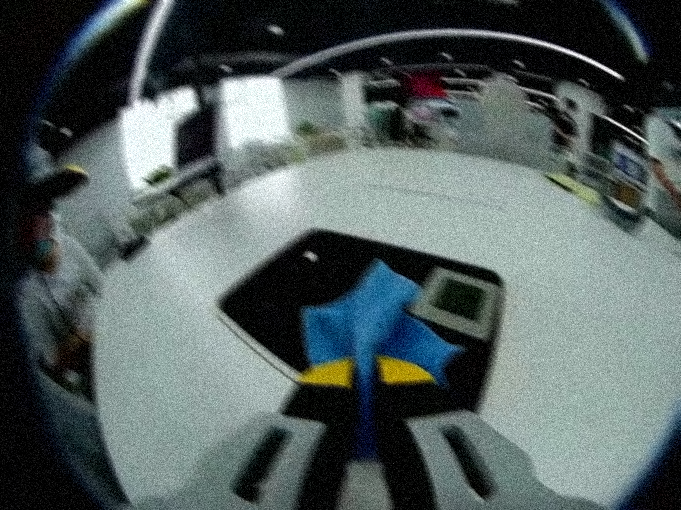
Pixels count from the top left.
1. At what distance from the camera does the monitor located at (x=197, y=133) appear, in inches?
Around 22.2 inches
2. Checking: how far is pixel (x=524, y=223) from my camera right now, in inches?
Around 10.5 inches
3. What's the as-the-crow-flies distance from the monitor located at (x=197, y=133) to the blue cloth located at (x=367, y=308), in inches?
Around 34.6 inches
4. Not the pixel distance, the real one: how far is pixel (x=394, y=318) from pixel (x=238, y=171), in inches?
Around 189.8 inches
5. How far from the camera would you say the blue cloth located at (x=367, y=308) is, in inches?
Around 5.1 inches
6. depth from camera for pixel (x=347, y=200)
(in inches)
Around 15.1 inches
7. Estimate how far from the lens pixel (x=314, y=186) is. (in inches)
Around 19.4 inches
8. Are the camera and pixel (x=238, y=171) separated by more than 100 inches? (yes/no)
Yes
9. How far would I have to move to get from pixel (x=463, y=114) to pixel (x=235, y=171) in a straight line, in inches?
Around 172.4 inches
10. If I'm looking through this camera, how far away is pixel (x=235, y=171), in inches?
Around 150.4 inches
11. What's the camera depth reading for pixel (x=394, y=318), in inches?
Around 4.9 inches
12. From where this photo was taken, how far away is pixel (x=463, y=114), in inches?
Around 29.8 inches
